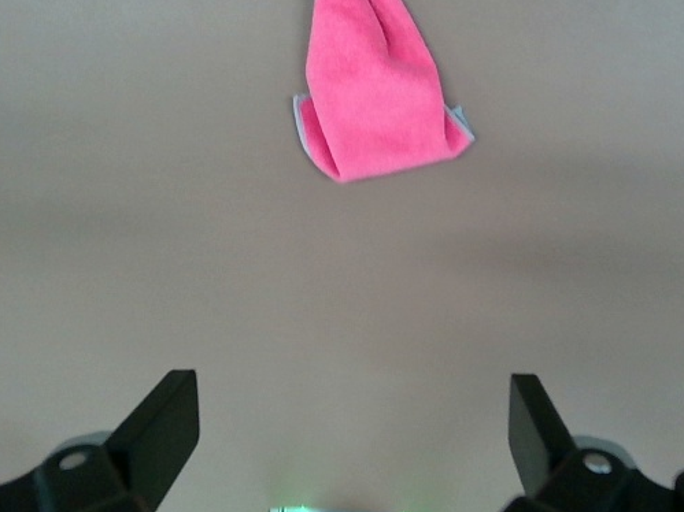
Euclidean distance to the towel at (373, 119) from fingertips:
376 mm
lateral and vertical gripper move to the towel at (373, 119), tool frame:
6 mm left and 87 mm up
